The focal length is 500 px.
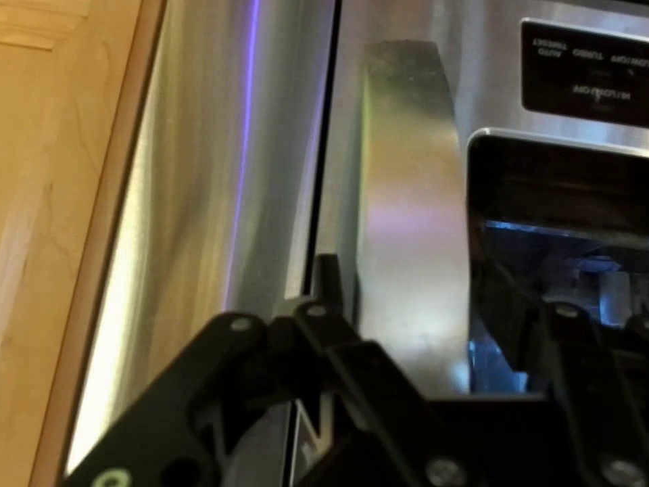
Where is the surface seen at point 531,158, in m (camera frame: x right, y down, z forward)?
(0.092, -0.038, 0.222)

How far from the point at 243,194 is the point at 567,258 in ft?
0.514

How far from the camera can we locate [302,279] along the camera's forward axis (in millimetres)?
187

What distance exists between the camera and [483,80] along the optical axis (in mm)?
219

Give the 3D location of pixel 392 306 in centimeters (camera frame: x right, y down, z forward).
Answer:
(1.9, 1.8, 14.1)

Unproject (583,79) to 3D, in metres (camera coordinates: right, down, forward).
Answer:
(0.118, -0.075, 0.226)

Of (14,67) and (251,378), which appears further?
(14,67)

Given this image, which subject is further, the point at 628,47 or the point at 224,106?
the point at 628,47

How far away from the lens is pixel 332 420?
104 millimetres

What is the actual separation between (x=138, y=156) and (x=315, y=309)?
121 millimetres

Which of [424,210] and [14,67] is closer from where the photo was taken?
[424,210]

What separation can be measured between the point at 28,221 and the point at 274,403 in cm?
20.9

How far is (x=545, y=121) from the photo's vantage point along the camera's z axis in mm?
216

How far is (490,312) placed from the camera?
6.30 inches

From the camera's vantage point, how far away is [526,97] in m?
0.219

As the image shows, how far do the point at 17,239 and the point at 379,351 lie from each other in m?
0.236

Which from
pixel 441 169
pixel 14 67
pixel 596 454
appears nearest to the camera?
pixel 596 454

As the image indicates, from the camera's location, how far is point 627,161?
8.64 inches

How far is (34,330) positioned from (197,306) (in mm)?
116

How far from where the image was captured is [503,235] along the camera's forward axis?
231 mm

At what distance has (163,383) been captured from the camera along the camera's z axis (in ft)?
0.315

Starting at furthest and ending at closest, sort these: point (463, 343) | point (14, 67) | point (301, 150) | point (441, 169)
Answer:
point (14, 67)
point (301, 150)
point (441, 169)
point (463, 343)

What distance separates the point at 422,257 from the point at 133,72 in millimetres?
222
